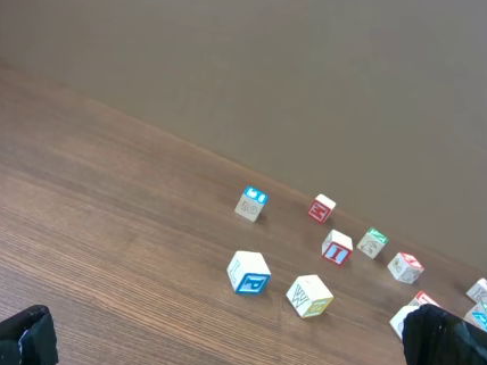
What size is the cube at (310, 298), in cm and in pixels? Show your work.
Physical size ≈ 4.4 cm
Endpoints: (296, 280), (321, 312)
Size in pixels = √((321 - 296)² + (312 - 280)²) = 41 px
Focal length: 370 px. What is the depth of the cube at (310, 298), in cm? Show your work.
Distance from the camera = focal length × physical size / size in pixels = 370 × 4.4 / 41 = 39.7 cm
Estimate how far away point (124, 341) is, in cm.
27.5
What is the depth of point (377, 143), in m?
0.588
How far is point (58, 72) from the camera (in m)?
0.597
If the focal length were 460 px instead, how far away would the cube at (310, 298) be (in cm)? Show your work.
Distance from the camera = focal length × physical size / size in pixels = 460 × 4.4 / 41 = 49.4 cm
